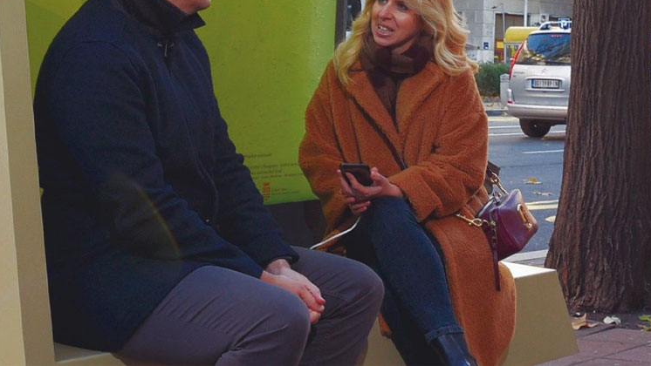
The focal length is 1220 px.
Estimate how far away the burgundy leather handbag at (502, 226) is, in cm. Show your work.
Edges: (489, 162), (499, 290)
Physical size ~ 41.2 cm
Size in the image = sqrt((499 - 489)**2 + (290 - 162)**2) = 128 px
Distance = focal length * physical size / size in the image = 1220 * 41.2 / 128 = 392.7 cm
